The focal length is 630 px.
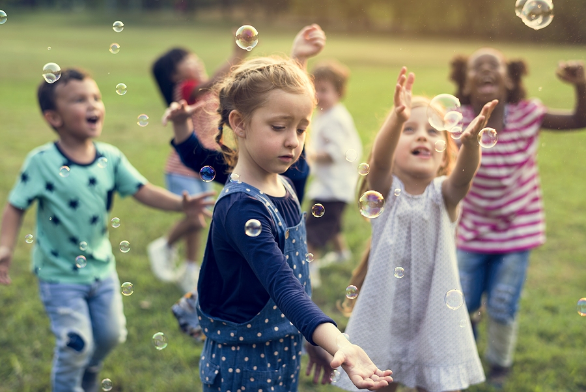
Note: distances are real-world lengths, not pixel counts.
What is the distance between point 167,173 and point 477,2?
1057 centimetres

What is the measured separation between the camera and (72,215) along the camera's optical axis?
2.97m

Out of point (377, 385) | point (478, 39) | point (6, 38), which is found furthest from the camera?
point (6, 38)

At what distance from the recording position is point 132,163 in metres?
9.10

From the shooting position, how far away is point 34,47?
27.7 m

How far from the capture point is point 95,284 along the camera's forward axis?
9.87ft

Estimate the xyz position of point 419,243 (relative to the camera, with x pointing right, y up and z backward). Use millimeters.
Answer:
(500, -187, -2471)

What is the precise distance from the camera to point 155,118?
13516mm

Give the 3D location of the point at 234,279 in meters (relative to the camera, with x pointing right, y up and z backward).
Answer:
(-0.19, -0.27, -2.07)

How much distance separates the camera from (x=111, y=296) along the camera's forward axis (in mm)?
3057

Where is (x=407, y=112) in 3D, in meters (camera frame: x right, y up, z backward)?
(0.41, 0.30, -2.26)

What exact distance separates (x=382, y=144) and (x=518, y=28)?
266 centimetres

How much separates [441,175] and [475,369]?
84 cm

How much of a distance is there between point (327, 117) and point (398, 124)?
9.00 feet

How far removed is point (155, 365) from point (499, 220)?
208cm

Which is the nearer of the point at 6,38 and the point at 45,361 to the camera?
the point at 45,361

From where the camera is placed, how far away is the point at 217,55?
2617 cm

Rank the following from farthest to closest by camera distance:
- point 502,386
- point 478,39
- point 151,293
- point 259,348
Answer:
point 478,39 → point 151,293 → point 502,386 → point 259,348

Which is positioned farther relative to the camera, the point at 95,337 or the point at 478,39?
the point at 478,39

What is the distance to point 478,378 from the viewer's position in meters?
2.43

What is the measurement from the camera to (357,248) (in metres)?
5.73

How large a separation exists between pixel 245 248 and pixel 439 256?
3.01 feet

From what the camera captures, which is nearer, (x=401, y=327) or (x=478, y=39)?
(x=401, y=327)
